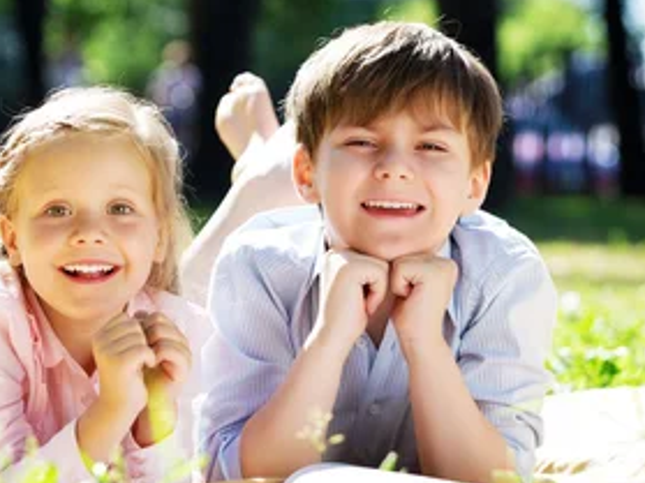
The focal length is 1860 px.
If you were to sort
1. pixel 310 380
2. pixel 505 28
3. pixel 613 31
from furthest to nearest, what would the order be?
pixel 505 28, pixel 613 31, pixel 310 380

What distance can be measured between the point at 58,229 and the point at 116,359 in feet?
1.31

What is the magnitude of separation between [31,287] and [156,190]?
0.32 meters

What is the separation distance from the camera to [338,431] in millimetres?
3792

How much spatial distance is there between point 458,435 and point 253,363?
49cm

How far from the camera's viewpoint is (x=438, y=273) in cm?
350

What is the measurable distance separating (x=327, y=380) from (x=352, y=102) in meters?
0.56

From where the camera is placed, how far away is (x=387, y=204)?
3.58 meters

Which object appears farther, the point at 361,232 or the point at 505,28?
the point at 505,28

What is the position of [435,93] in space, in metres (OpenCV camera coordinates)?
(0.22, -0.29, 3.65)

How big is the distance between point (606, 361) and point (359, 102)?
5.98 ft

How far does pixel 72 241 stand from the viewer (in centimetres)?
353

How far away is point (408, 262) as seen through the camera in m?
3.50

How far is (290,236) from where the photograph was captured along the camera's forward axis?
3952 millimetres

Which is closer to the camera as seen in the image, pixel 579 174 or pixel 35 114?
pixel 35 114

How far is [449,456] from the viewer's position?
11.6 ft

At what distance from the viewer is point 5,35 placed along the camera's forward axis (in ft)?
166

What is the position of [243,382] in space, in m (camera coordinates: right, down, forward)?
(-0.16, 0.29, 3.78)

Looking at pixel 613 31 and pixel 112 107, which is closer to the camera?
pixel 112 107

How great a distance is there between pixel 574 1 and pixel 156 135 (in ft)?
207

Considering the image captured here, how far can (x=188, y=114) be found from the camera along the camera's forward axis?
22.7 meters

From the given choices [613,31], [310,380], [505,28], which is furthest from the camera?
[505,28]

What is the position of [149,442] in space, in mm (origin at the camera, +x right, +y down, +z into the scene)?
(-333, 387, 3553)
